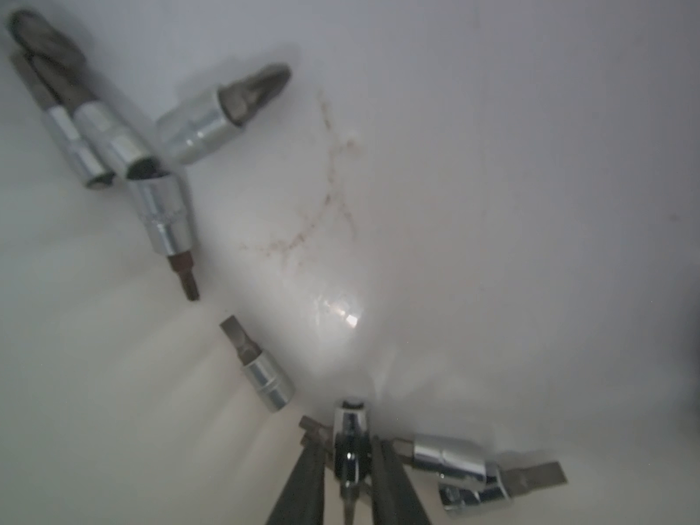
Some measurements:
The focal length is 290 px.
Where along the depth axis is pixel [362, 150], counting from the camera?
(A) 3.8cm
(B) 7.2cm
B
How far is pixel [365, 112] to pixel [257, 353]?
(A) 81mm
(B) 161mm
A
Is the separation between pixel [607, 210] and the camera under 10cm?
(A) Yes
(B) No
A
